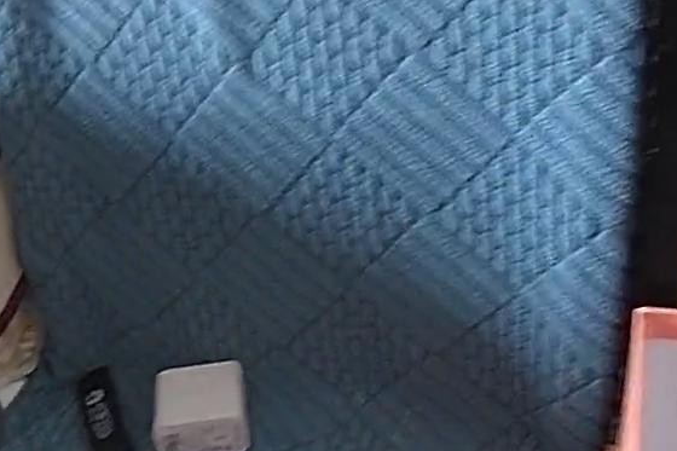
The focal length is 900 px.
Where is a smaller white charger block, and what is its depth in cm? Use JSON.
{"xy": [196, 404], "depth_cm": 48.2}
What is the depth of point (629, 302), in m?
0.375
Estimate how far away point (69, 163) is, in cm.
47.5
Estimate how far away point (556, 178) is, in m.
0.365
